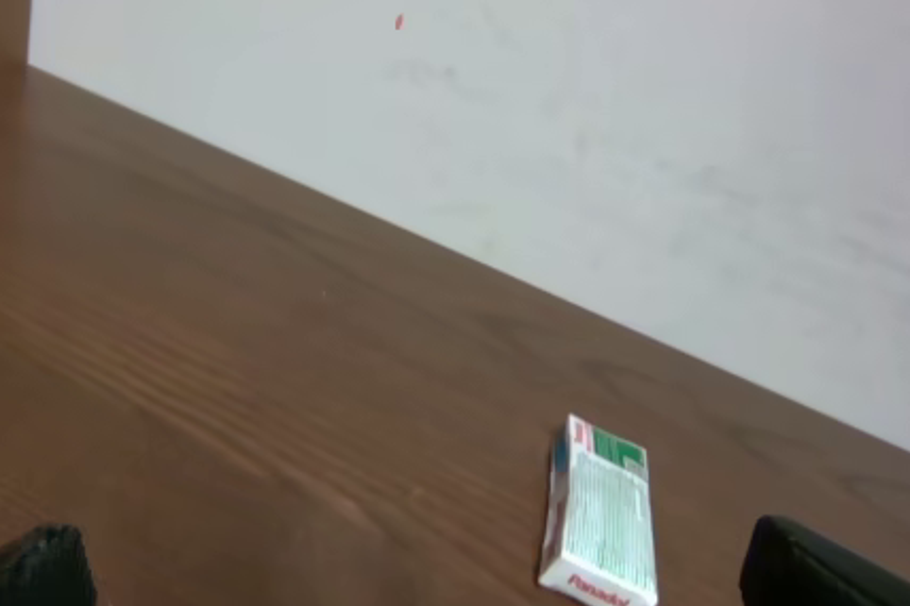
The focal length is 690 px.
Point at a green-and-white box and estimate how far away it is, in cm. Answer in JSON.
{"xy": [600, 541], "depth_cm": 32.5}
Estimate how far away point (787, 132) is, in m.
0.520
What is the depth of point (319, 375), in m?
0.416
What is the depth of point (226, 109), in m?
0.645
